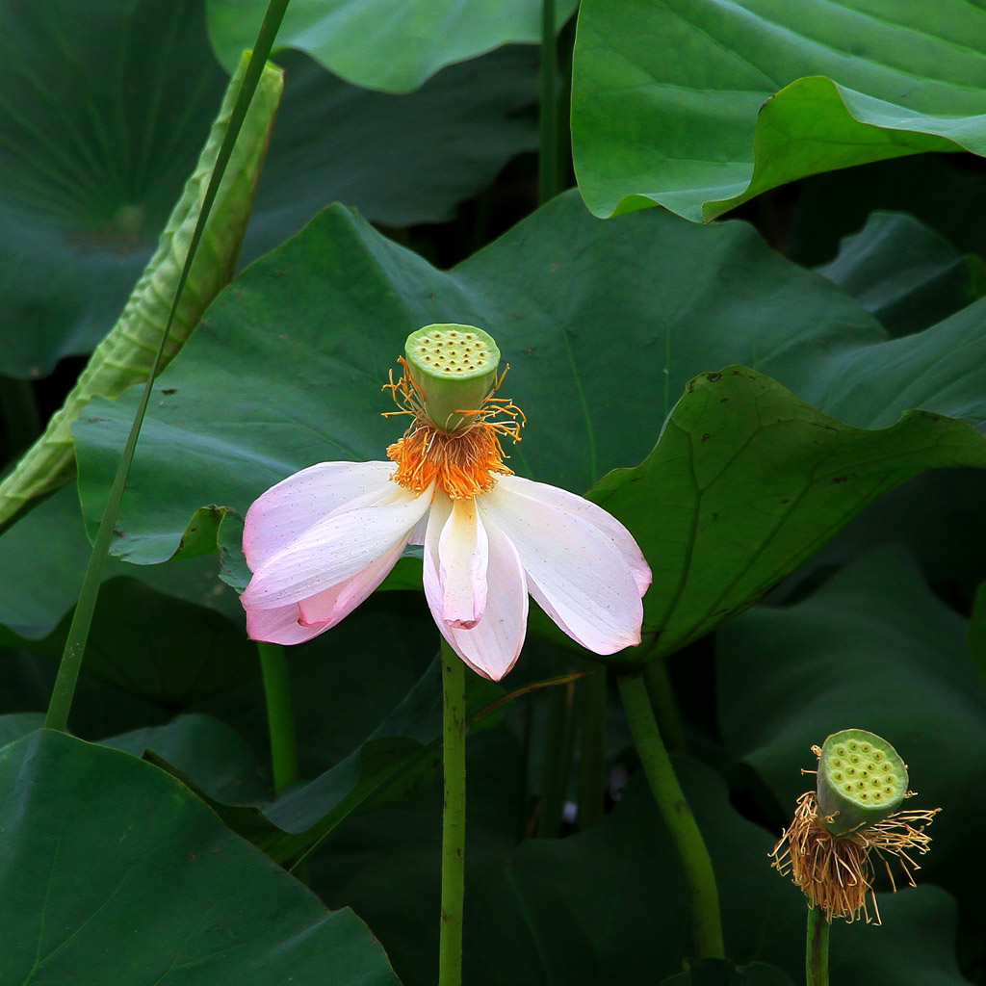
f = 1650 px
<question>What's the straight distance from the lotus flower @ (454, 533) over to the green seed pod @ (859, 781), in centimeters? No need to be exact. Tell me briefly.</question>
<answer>Roughly 18 cm.</answer>
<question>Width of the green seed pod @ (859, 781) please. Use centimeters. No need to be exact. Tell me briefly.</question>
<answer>3 cm or so.</answer>
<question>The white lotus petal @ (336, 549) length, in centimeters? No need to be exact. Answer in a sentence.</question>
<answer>I'd guess 8 cm.</answer>
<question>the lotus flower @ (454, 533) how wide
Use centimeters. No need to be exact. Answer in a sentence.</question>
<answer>My estimate is 15 cm.</answer>
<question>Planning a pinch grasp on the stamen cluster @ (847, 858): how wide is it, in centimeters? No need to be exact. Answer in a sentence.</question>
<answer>It's about 6 cm across.</answer>
